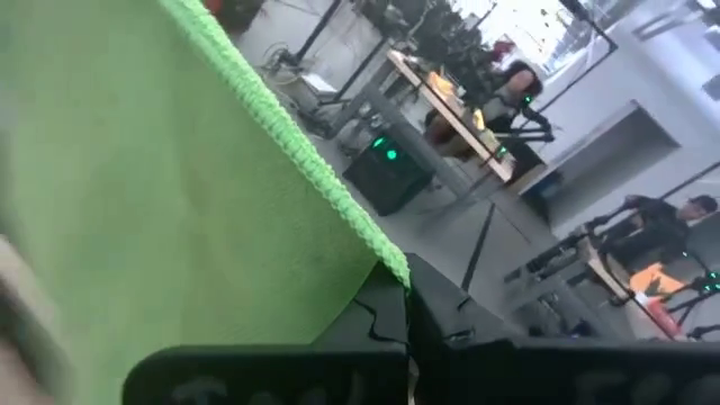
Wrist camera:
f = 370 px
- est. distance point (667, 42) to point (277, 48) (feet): 12.9
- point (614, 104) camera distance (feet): 13.2
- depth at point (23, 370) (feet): 1.1
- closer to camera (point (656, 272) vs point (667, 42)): point (656, 272)
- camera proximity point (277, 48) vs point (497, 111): point (277, 48)
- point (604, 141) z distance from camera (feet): 13.5
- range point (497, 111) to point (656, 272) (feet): 6.5
